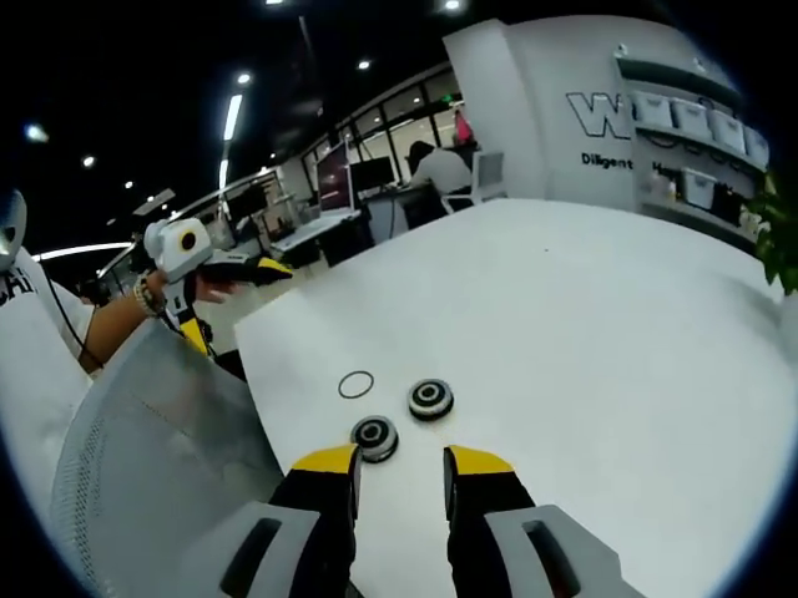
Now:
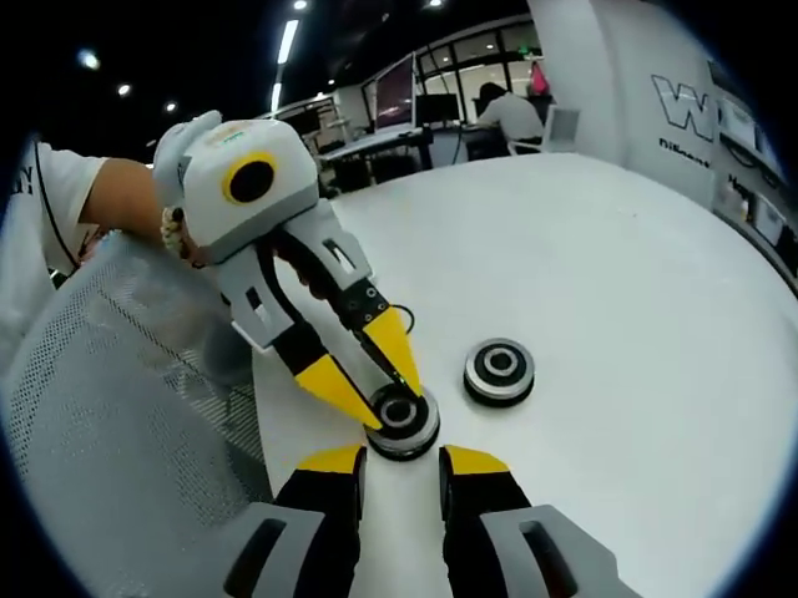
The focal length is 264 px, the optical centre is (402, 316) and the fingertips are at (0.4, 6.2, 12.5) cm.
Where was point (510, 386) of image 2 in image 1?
[436, 405]
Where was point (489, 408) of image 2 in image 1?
[426, 421]
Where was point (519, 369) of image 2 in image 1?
[440, 394]
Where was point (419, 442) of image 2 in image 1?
[384, 449]
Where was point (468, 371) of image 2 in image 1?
[409, 401]
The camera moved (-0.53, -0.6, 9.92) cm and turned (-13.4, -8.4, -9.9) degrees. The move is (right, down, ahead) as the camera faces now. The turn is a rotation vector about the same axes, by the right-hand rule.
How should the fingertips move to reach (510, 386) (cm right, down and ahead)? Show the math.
Same point in image 1: (436, 405)
Lens distortion: too large to triangulate
Depth by eye ≈ 13.2 cm
Right of the camera ≈ 5.9 cm
Down from the camera ≈ 3.8 cm
Offset = (right, down, depth) - fingertips = (5.9, 3.8, 13.2) - (0.4, 6.2, 12.5) = (5.5, -2.4, 0.7) cm
Is that point where the fingertips would close? no
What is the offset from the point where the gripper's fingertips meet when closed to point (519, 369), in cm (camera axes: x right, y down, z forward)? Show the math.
Same point in image 1: (440, 394)
Lens distortion: too large to triangulate
Depth by eye ≈ 13.9 cm
Right of the camera ≈ 6.7 cm
Down from the camera ≈ 3.0 cm
Offset = (right, down, depth) - fingertips = (6.7, 3.0, 13.9) - (0.4, 6.2, 12.5) = (6.3, -3.2, 1.4) cm
Is that point where the fingertips would close? no
